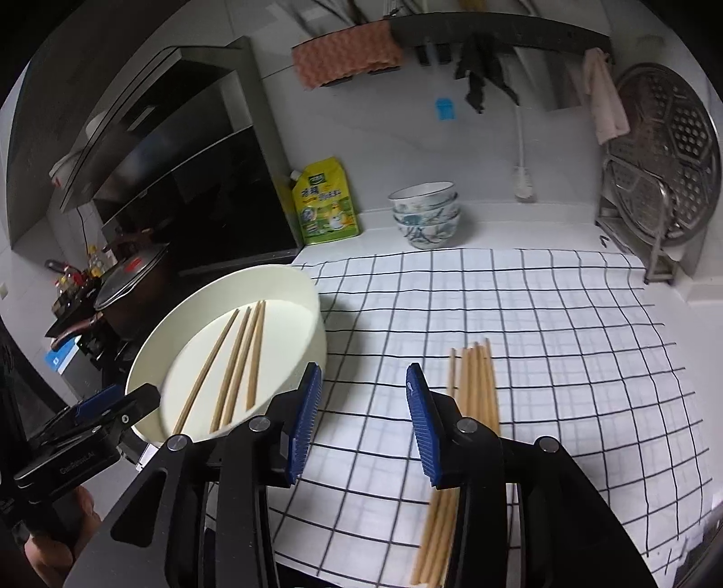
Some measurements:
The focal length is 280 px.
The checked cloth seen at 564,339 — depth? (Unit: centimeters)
Roughly 26.2 centimeters.

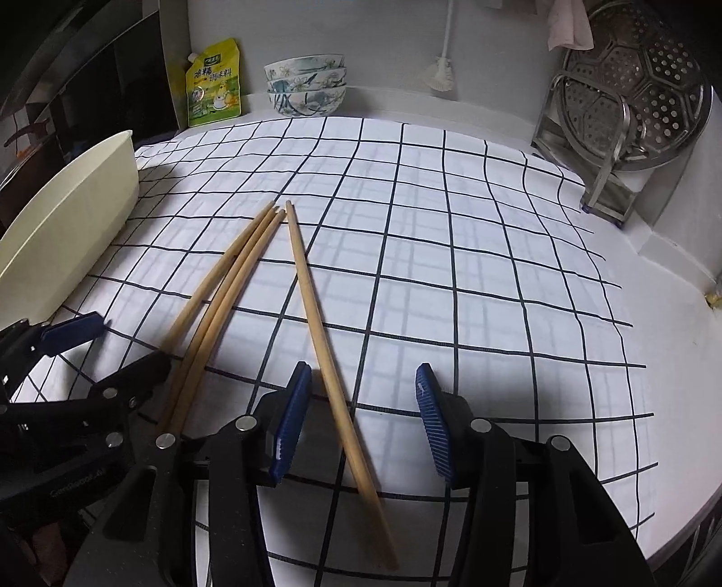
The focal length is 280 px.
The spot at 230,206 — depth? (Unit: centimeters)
Roughly 20.5 centimeters.

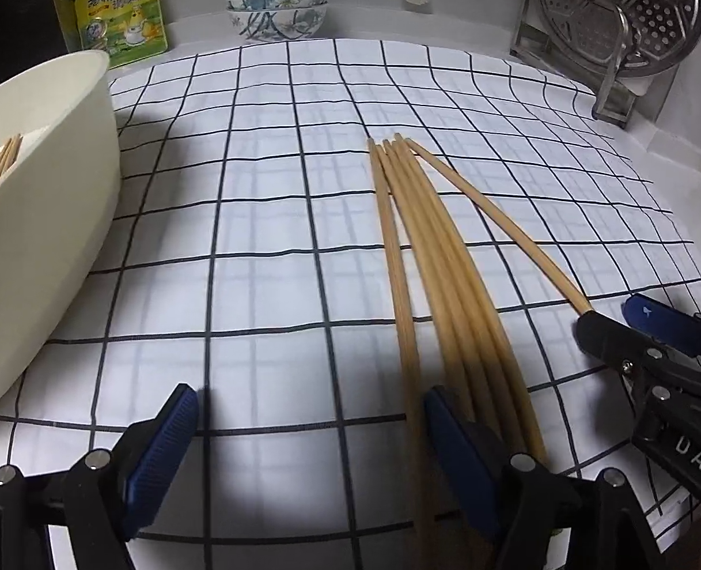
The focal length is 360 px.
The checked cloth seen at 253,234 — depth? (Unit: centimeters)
Roughly 16.3 centimeters.

